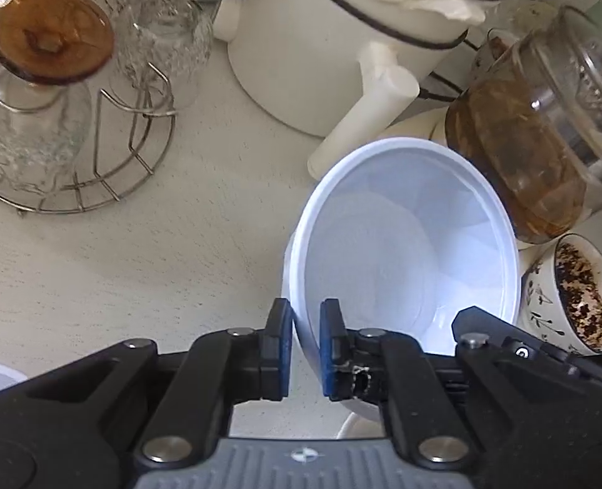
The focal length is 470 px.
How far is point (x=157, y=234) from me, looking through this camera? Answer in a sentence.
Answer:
The distance from the camera to point (x=157, y=234) is 0.300 m.
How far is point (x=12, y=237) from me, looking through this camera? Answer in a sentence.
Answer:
The distance from the camera to point (x=12, y=237) is 0.254 m.
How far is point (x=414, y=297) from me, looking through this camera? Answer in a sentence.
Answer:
The distance from the camera to point (x=414, y=297) is 0.216 m.
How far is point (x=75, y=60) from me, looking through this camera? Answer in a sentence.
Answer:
The distance from the camera to point (x=75, y=60) is 0.170 m.
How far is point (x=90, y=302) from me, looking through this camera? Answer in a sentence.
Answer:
The distance from the camera to point (x=90, y=302) is 0.263 m.
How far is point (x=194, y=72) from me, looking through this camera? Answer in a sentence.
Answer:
The distance from the camera to point (x=194, y=72) is 0.283 m.
